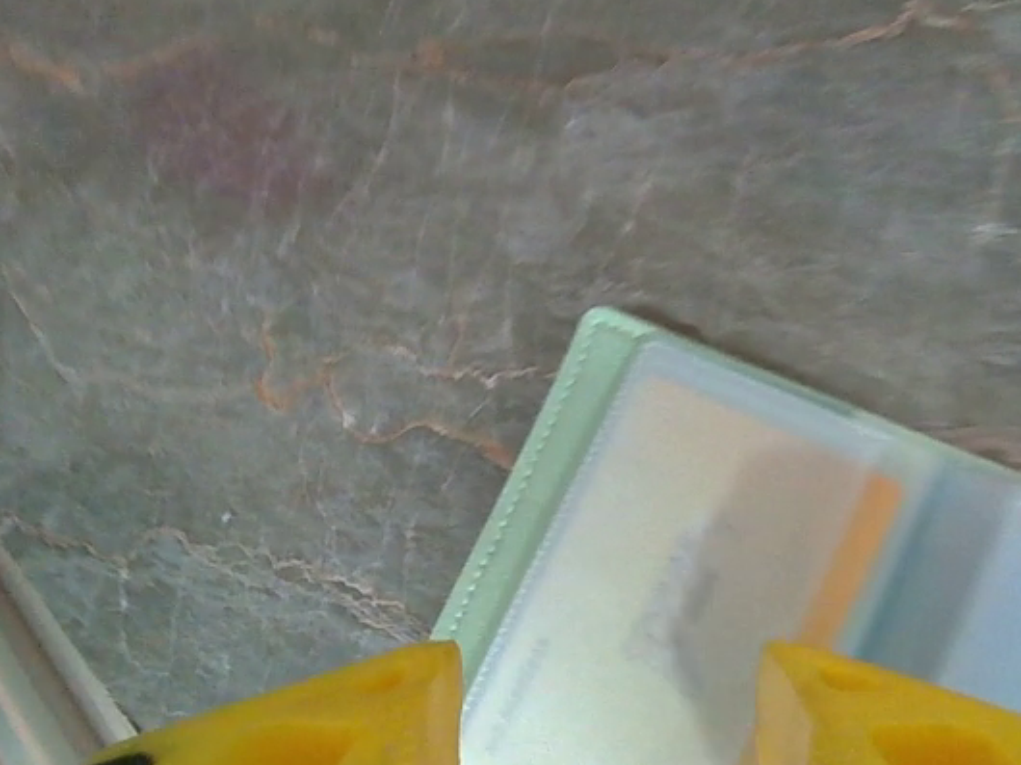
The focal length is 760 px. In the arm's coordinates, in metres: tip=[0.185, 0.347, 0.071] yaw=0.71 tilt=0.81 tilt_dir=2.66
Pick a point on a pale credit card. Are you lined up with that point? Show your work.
Pale credit card: pixel (659, 613)
Where the gripper would land if lowered straight down: (710, 656)
Gap right in the picture ≈ -0.010 m
Gap up in the picture ≈ 0.007 m
Picture right, in the arm's axes = (cos(yaw), sin(yaw)) = (cos(0.71), sin(0.71)) = (0.758, 0.652)
Picture up, in the arm's axes = (-sin(yaw), cos(yaw)) = (-0.652, 0.758)
Move = gap right × picture right + gap up × picture up = -0.010 × (0.758, 0.652) + 0.007 × (-0.652, 0.758) = (-0.012, -0.001) m
New position = tip + move = (0.185, 0.347) + (-0.012, -0.001) = (0.173, 0.346) m
Distance to move = √((-0.012)² + (-0.001)²) = 0.012 m
Lined up (within 0.02 m)? 0.012 < 0.02, so yes
